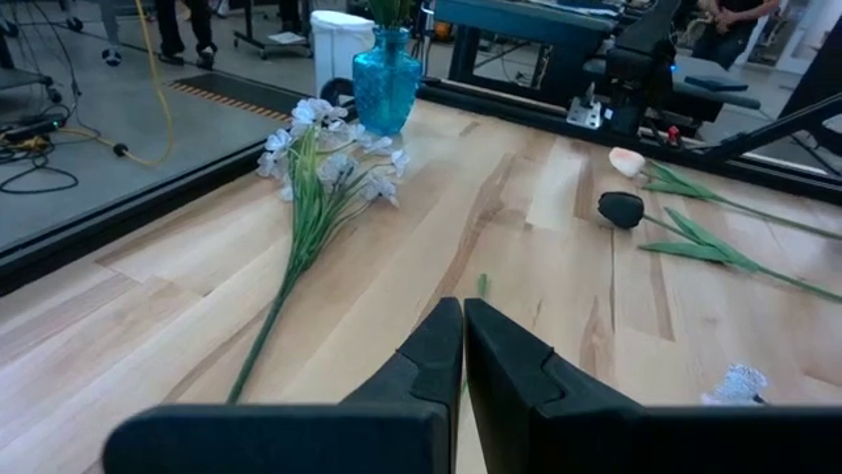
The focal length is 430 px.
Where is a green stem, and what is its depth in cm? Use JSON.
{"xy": [791, 281], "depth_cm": 40.6}
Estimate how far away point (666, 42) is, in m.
0.58
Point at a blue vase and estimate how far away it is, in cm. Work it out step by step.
Pixel: (387, 70)
Edges: (353, 81), (419, 81)
Span in the image = 419 - 353 = 66 px
Actual span ~ 8.4 cm
Depth = focal length * actual span / span in the image = 430 * 8.4 / 66 = 54.7 cm
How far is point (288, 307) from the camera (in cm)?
28.2
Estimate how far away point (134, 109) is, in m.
2.69
